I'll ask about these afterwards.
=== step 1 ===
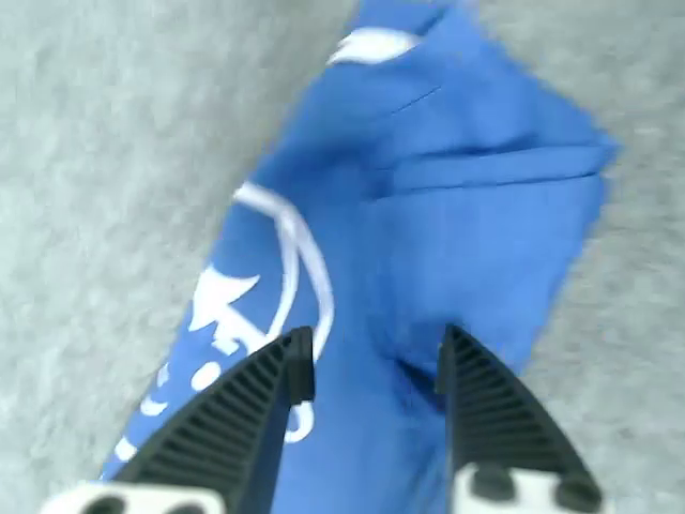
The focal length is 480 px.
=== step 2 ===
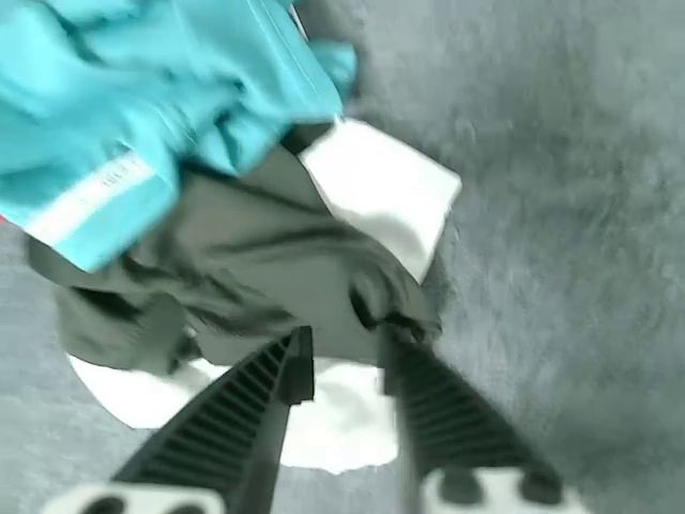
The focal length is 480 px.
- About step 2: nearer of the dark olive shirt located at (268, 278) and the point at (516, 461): The point at (516, 461).
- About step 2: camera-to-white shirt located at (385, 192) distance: 24.1cm.
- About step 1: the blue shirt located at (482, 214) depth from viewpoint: 18.0cm.
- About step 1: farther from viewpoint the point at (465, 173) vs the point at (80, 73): The point at (80, 73).
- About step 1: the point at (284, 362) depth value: 11.7cm.
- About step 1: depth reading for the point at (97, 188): 23.4cm.
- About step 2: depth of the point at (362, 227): 24.6cm.
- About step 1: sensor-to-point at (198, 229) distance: 22.4cm.
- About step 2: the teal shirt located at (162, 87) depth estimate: 19.3cm.
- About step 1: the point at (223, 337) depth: 21.8cm.
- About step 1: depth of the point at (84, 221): 23.6cm.
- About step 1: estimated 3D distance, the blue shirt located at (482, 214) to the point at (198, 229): 12.7cm.
